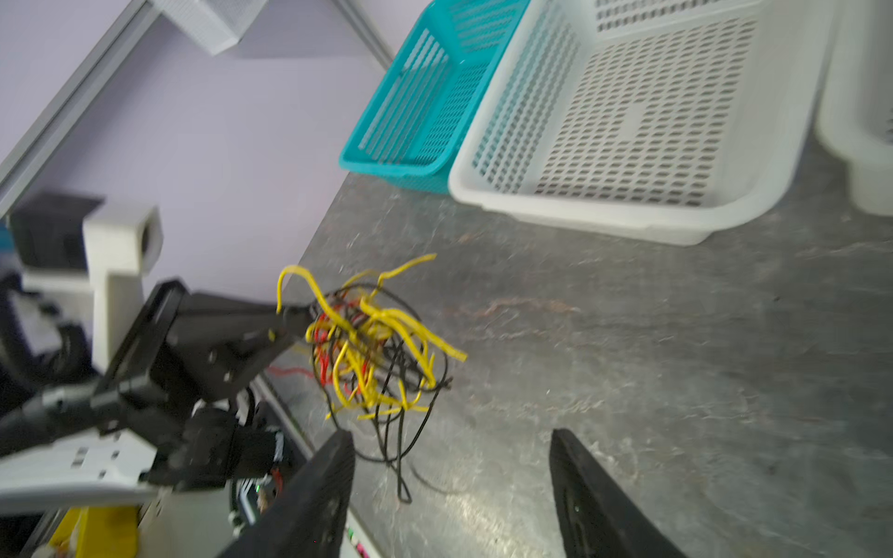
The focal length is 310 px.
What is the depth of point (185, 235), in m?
0.585
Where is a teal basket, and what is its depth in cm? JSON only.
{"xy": [404, 142], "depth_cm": 59.1}
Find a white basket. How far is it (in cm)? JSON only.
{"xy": [637, 132], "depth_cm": 35.0}
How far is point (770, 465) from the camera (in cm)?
20.8
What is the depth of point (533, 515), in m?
0.270
